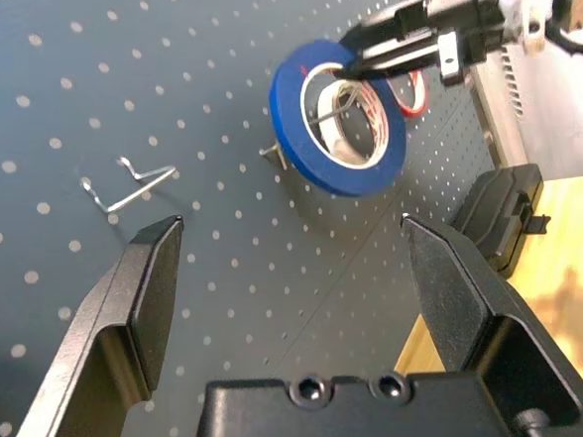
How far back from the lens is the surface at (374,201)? 16.3 in
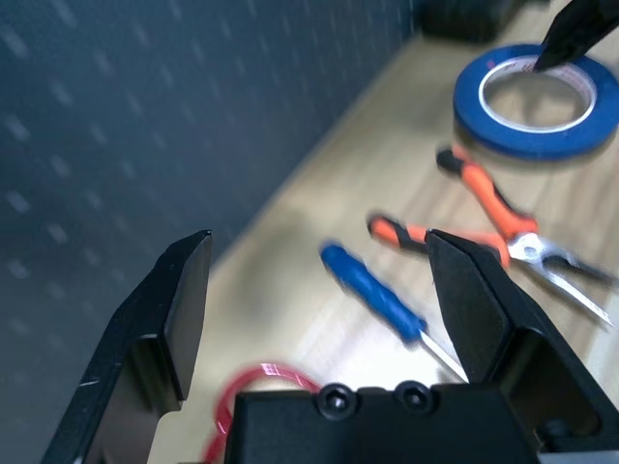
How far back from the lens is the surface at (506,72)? 14.1 in
